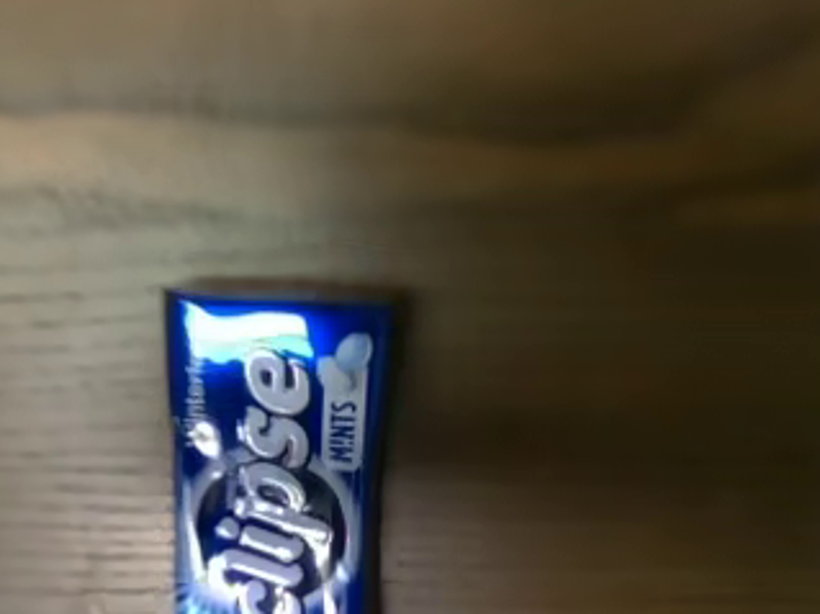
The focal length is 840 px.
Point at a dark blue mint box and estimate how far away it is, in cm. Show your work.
Position in the image: (276, 360)
Endpoints: (175, 498), (376, 506)
Apparent span = √((376 − 175)² + (506 − 498)²) = 201 px
Physical span ≈ 3.5 cm
Depth = focal length × physical span ÷ apparent span = 840 × 3.5 ÷ 201 = 14.6 cm
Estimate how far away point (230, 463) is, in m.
0.145
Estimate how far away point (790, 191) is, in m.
0.153
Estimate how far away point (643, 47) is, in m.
0.149
